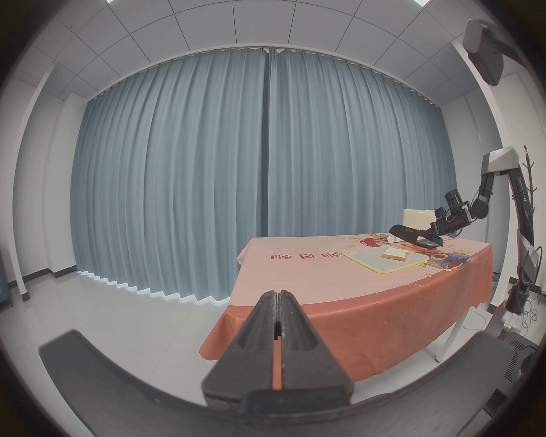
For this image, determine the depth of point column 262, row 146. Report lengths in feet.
4.0 ft
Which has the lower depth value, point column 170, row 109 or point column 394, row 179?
Point column 170, row 109
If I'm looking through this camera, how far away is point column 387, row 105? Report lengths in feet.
4.1 ft
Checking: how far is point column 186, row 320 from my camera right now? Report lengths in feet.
3.3 ft
